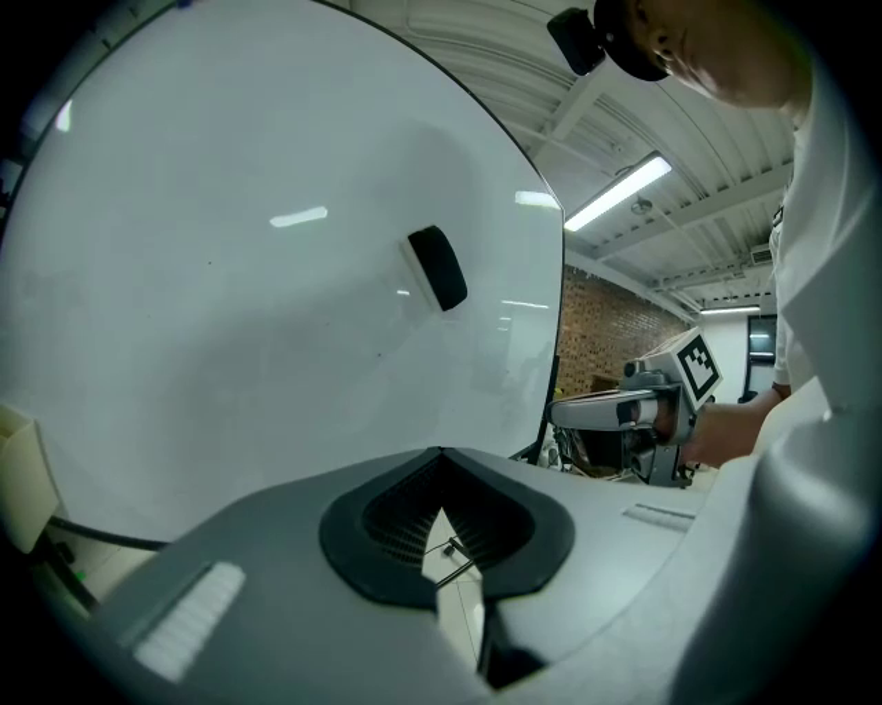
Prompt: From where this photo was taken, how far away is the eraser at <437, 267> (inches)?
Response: 10.5 in.

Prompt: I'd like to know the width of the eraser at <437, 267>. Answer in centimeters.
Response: 6.4 cm.

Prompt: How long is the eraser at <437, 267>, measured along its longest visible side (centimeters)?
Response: 11.7 cm.

